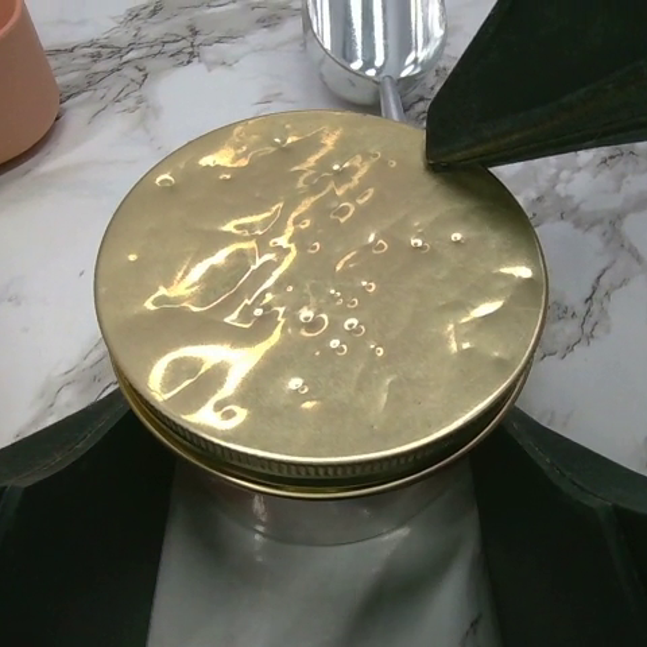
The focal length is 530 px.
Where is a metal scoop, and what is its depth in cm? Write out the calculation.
Location: (372, 47)
Edges: (313, 60), (437, 60)
Size in the image = 437 - 313 = 124 px
Actual size ≈ 5.1 cm
Depth = focal length * actual size / size in the image = 530 * 5.1 / 124 = 21.8 cm
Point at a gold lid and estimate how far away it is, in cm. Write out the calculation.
Location: (321, 306)
Edges: (96, 302), (545, 302)
Size in the image = 545 - 96 = 449 px
Actual size ≈ 7.6 cm
Depth = focal length * actual size / size in the image = 530 * 7.6 / 449 = 9.0 cm
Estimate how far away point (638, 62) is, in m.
0.076
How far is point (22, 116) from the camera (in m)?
0.188
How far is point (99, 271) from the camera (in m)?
0.090
